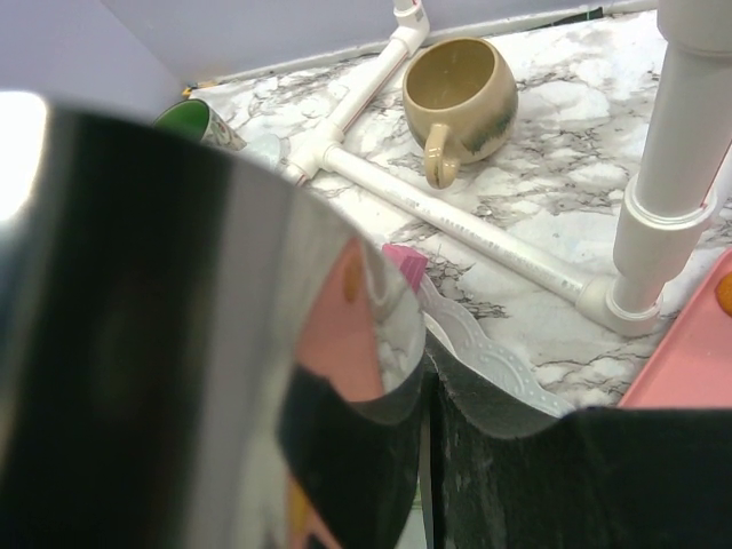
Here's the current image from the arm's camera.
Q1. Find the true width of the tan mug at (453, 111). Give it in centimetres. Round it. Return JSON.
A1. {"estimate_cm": 10}

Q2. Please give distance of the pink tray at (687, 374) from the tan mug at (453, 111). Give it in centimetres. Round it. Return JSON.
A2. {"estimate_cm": 26}

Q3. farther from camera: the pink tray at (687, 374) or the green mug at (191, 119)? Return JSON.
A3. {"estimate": "green mug"}

